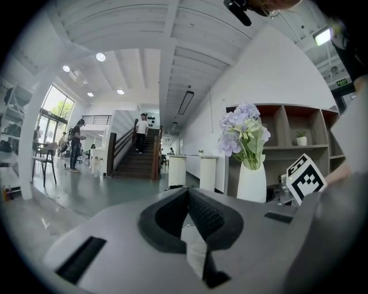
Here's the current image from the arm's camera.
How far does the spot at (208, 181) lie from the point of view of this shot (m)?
1.41 metres.

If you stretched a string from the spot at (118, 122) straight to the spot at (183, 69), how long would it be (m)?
2.36 metres.

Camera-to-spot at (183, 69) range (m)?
1.41 metres.

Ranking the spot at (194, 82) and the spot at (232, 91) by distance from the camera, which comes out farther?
The spot at (194, 82).

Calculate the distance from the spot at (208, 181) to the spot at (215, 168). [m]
0.24 metres.

